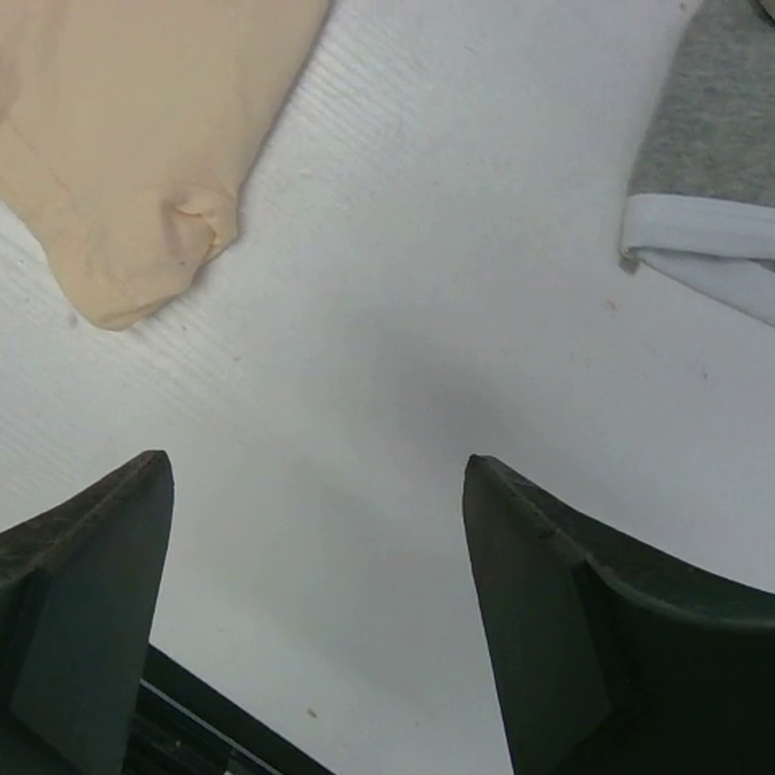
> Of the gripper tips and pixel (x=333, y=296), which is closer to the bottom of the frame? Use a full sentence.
The gripper tips are closer to the bottom edge than pixel (x=333, y=296).
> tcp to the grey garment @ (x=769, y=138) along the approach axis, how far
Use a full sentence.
The gripper's remaining advance to be level with the grey garment @ (x=769, y=138) is 13.4 centimeters.
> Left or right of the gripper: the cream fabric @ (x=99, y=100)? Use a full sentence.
To line up with the cream fabric @ (x=99, y=100), the gripper must shift left.
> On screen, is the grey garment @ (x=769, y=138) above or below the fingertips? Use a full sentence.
In the picture, the grey garment @ (x=769, y=138) is above the fingertips.
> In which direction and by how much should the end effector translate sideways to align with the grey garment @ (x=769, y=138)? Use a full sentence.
Compared with the fingertips, the grey garment @ (x=769, y=138) sits off to the side by 15.3 centimeters right.
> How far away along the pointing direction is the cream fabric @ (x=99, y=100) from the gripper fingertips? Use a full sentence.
The forward distance from the fingertips along the tool axis to the cream fabric @ (x=99, y=100) is 15.3 centimeters.
